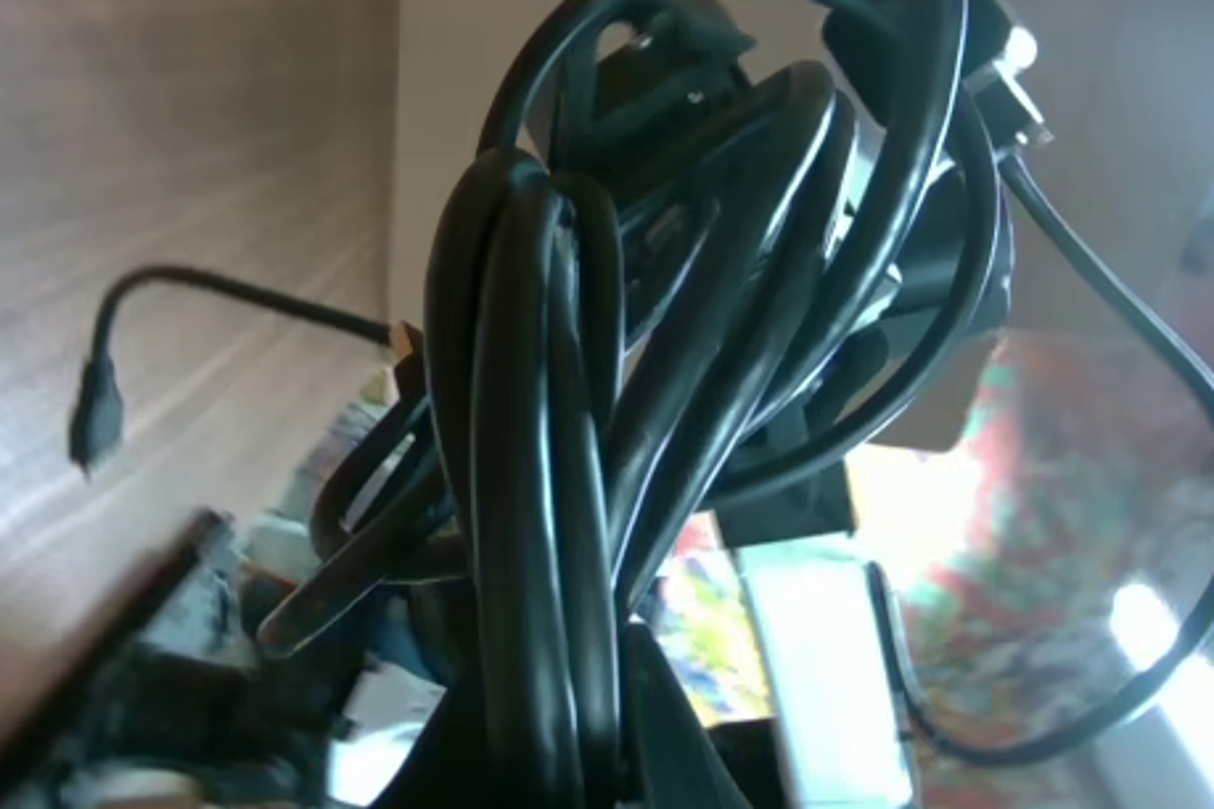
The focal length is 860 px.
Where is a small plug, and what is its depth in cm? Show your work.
Pixel: (96, 421)
Opposite edges: (96, 358), (96, 461)
Size in pixels = 461 - 358 = 103 px
Real size ~ 6.0 cm
Depth = focal length * real size / size in pixels = 860 * 6.0 / 103 = 50.1 cm
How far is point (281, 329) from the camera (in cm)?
69.1
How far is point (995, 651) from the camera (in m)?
2.947
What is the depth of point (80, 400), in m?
0.454
